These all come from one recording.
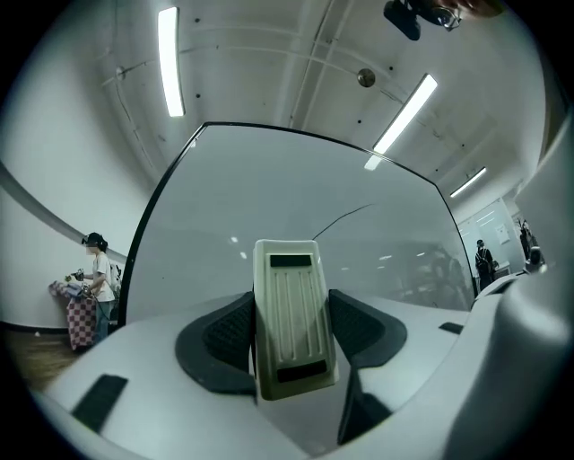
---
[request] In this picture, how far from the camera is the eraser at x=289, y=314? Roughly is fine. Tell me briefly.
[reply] Roughly 83 mm.
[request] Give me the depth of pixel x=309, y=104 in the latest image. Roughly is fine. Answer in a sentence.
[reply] It's about 1542 mm away.
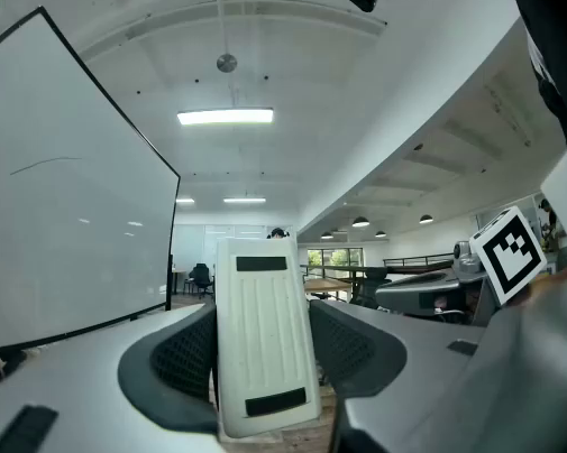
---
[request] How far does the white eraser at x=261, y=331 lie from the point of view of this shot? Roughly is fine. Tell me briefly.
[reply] 84 mm, roughly.
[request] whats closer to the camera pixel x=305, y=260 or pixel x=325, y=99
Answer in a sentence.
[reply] Pixel x=325, y=99 is nearer.
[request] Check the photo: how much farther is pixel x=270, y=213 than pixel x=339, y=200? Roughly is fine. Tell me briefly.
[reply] 2954 mm behind.
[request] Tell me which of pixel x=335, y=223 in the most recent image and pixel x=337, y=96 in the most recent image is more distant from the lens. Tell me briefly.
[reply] Pixel x=335, y=223 in the most recent image, I'd say.
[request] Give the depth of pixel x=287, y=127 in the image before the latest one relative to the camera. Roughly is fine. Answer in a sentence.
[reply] I'd say 1841 mm.
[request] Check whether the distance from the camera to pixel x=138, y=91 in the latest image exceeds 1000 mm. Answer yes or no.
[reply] Yes
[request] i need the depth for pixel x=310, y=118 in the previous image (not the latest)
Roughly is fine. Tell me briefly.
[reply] Somewhere near 1861 mm.
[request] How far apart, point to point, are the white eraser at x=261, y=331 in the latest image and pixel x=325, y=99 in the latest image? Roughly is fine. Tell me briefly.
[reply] roughly 3566 mm
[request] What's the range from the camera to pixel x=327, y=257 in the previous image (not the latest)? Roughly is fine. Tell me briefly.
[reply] Depth: 241 mm.
